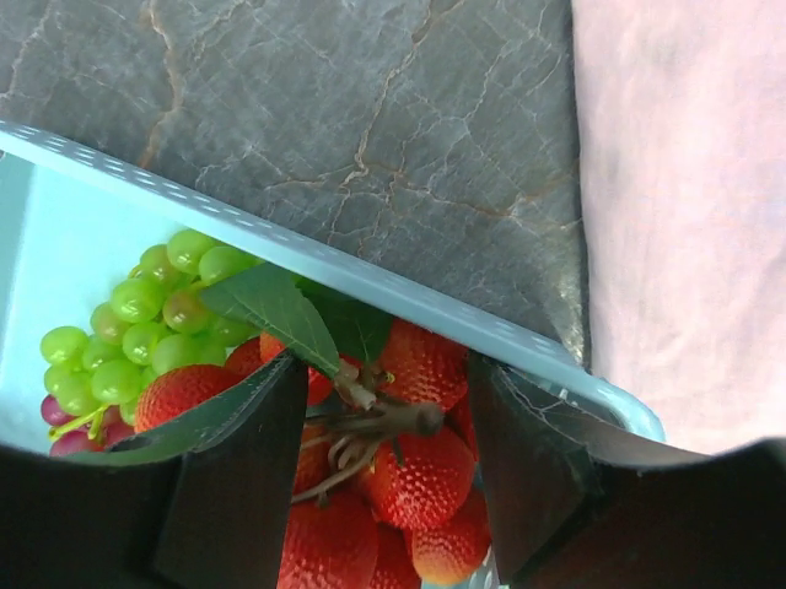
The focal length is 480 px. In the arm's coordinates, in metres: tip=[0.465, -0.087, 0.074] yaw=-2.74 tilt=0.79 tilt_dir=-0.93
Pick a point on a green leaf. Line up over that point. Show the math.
Green leaf: pixel (260, 297)
Spot straight below the gripper: (390, 347)
Offset right in the image ≈ -0.037 m
Offset up in the image ≈ 0.016 m
Image right, in the arm's axes = (cos(yaw), sin(yaw)) = (cos(-2.74), sin(-2.74)) = (-0.920, -0.391)
Image up, in the arm's axes = (-sin(yaw), cos(yaw)) = (0.391, -0.920)
Move = offset right × image right + offset up × image up = -0.037 × (-0.920, -0.391) + 0.016 × (0.391, -0.920) = (0.040, 0.000) m
Goal = tip + move = (0.465, -0.087) + (0.040, 0.000) = (0.505, -0.087) m
Distance to move = √(0.040² + 0.000²) = 0.040 m
Lined up before moving (within 0.02 m)? 0.040 ≥ 0.02, so no
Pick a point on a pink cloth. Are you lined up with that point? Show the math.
Pink cloth: pixel (680, 79)
Spot straight below the gripper: (390, 347)
Offset right in the image ≈ 0.088 m
Offset up in the image ≈ 0.085 m
Image right, in the arm's axes = (cos(yaw), sin(yaw)) = (cos(-2.74), sin(-2.74)) = (-0.920, -0.391)
Image up, in the arm's axes = (-sin(yaw), cos(yaw)) = (0.391, -0.920)
Move = offset right × image right + offset up × image up = 0.088 × (-0.920, -0.391) + 0.085 × (0.391, -0.920) = (-0.048, -0.113) m
Goal = tip + move = (0.465, -0.087) + (-0.048, -0.113) = (0.417, -0.200) m
Distance to move = √((-0.048)² + (-0.113)²) = 0.123 m
Lined up (within 0.02 m)? 0.123 ≥ 0.02, so no
